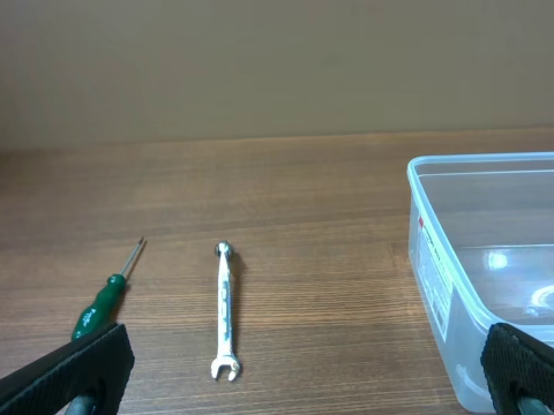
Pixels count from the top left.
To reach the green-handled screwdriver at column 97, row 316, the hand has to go left.
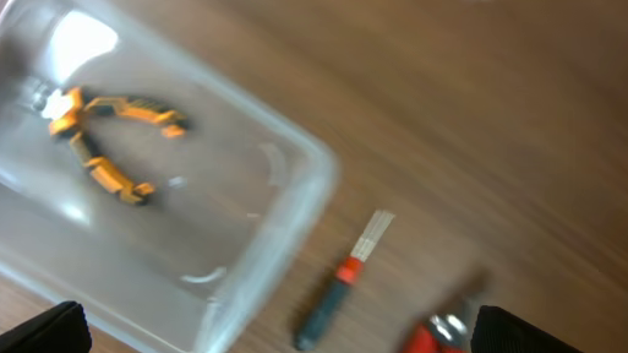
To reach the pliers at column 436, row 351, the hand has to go right.
